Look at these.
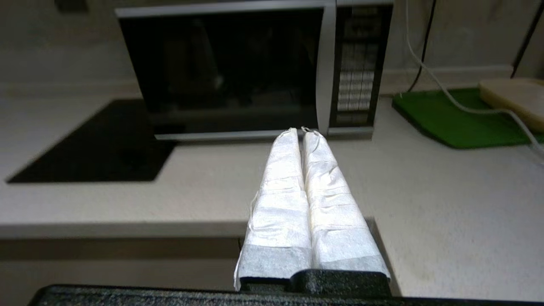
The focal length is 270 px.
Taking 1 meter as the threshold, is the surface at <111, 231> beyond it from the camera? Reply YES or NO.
NO
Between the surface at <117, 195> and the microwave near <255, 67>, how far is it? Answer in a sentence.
Going straight from the microwave near <255, 67> to the surface at <117, 195> covers 0.347 meters.
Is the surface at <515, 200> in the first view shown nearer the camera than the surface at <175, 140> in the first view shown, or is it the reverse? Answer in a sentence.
Of the surface at <515, 200> in the first view shown and the surface at <175, 140> in the first view shown, the shallower in depth is the surface at <515, 200> in the first view shown.
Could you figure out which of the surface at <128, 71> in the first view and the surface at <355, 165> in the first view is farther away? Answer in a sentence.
Of the surface at <128, 71> in the first view and the surface at <355, 165> in the first view, the one farther from the camera is the surface at <128, 71> in the first view.
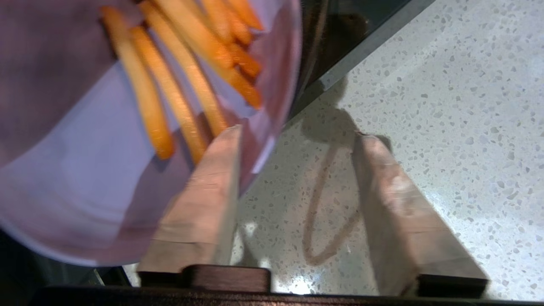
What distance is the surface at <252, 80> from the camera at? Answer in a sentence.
Seen from the camera, the surface at <252, 80> lies at a depth of 0.139 meters.
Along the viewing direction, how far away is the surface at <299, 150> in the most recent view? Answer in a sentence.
Seen from the camera, the surface at <299, 150> in the most recent view lies at a depth of 0.193 meters.
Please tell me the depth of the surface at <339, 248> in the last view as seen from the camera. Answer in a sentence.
The estimated depth of the surface at <339, 248> in the last view from the camera is 0.186 meters.
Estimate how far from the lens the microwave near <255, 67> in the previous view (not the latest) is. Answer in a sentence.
In camera coordinates, the microwave near <255, 67> in the previous view (not the latest) has a depth of 0.522 meters.
